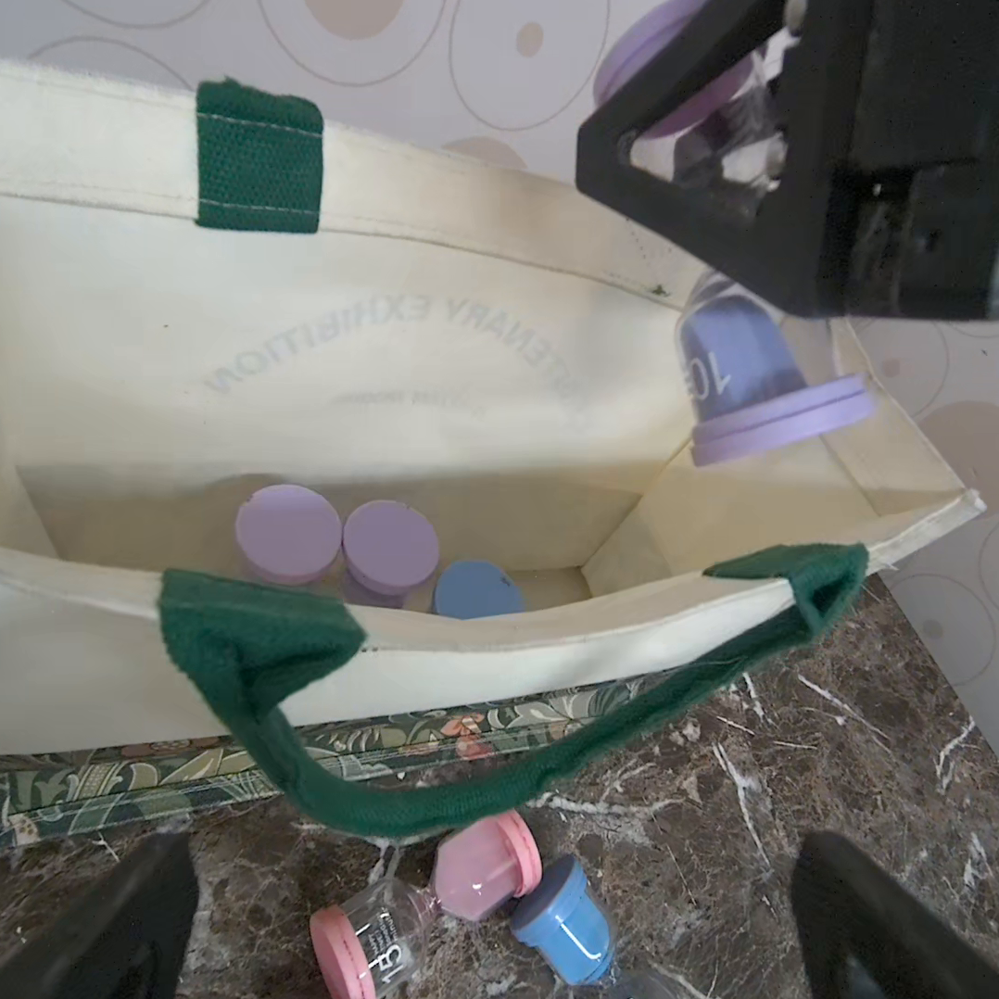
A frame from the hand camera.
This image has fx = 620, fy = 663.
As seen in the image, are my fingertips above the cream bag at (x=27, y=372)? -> no
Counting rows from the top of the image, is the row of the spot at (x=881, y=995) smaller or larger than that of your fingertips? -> larger
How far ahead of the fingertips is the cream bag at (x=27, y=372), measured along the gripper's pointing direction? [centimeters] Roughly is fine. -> ~14cm
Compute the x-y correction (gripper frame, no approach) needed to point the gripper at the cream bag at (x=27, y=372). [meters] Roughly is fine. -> 0.16m to the left, 0.03m up
